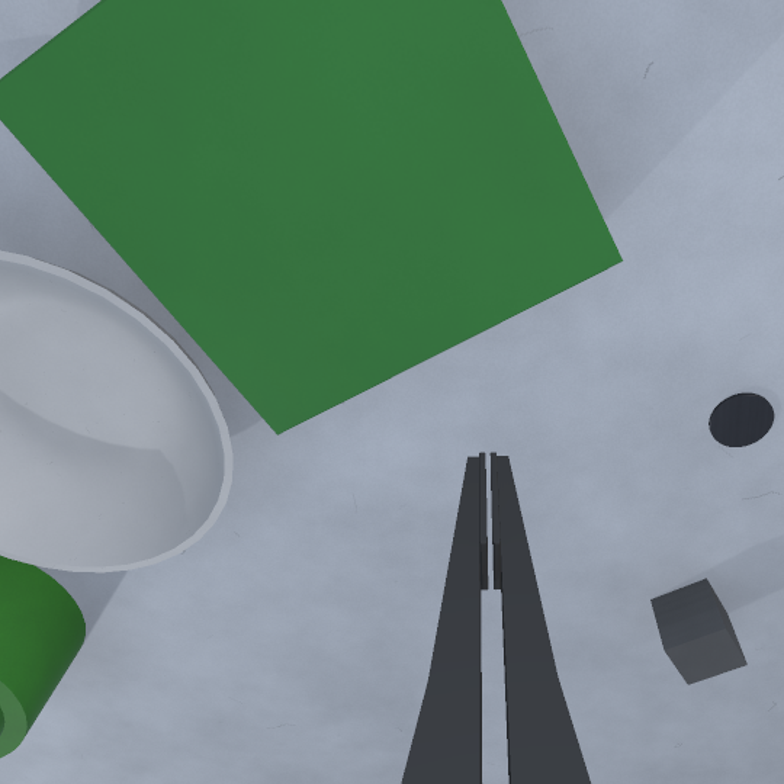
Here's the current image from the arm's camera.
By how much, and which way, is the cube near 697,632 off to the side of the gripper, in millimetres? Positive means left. -93
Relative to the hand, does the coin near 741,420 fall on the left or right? right
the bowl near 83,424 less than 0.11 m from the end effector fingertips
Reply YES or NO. NO
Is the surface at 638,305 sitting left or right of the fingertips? right
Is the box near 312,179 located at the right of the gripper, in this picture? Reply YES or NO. NO
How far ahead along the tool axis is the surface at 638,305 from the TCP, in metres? 0.114
